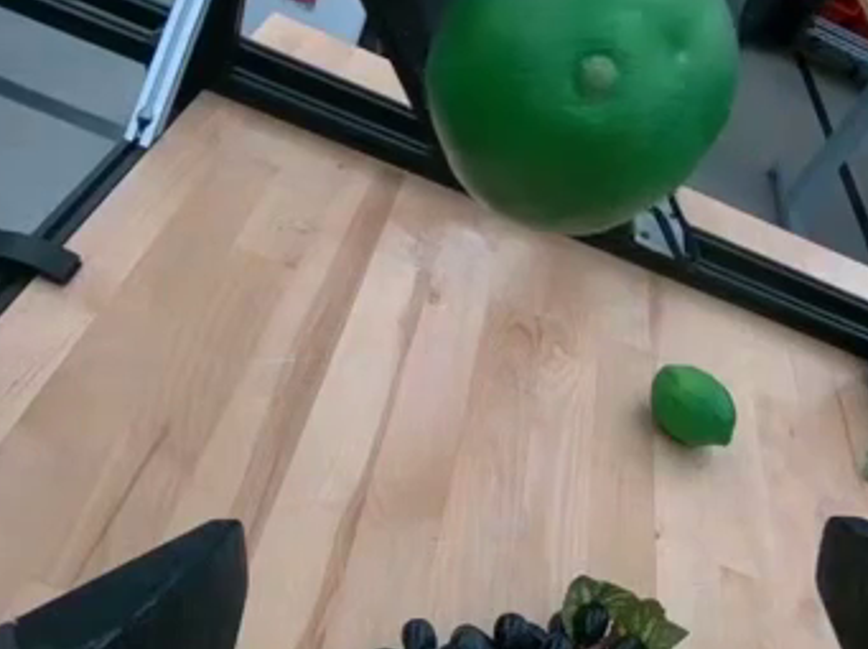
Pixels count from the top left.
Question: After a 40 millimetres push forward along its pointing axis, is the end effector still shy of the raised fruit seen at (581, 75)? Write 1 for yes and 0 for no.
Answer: 1

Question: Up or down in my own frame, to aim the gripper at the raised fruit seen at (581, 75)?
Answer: up

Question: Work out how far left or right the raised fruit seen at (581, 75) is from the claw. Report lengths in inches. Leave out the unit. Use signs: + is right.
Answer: 0.5

